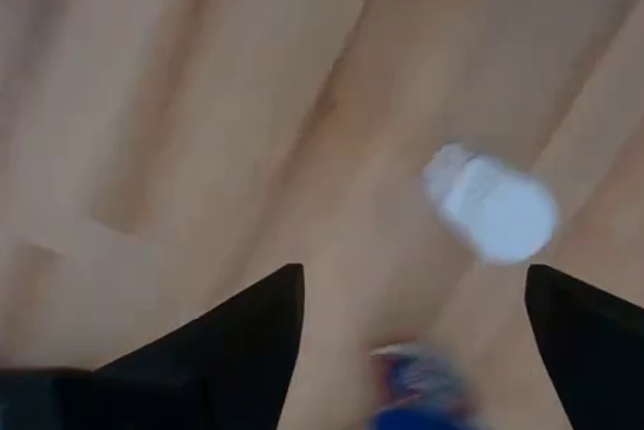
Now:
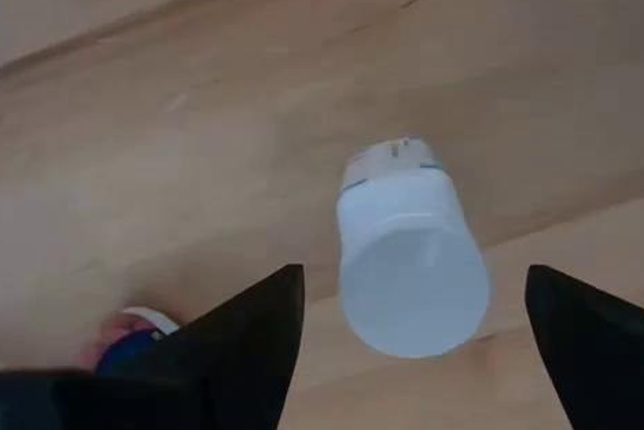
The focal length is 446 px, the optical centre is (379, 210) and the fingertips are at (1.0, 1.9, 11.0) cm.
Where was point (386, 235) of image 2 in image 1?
[484, 201]
